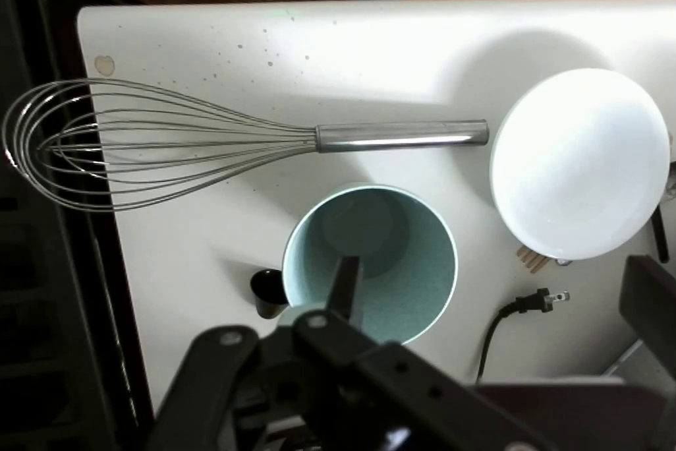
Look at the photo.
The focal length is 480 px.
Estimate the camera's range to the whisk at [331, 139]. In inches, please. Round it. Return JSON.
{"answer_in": 13}

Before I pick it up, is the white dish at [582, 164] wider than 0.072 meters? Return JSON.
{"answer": true}

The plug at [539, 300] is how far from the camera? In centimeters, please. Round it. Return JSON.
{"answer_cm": 40}

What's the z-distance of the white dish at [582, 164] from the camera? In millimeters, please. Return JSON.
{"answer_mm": 366}

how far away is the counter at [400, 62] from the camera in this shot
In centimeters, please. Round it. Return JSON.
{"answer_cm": 34}

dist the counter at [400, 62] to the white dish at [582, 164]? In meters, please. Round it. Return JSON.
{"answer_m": 0.16}

